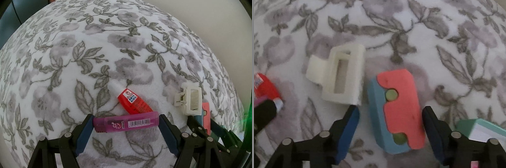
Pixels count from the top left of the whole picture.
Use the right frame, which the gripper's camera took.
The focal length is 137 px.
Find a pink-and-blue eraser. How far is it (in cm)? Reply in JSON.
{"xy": [400, 111], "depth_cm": 10.7}
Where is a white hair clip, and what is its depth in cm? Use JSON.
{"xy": [340, 71], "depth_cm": 11.1}
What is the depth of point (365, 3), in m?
0.167
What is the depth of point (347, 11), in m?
0.161
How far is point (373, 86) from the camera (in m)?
0.114
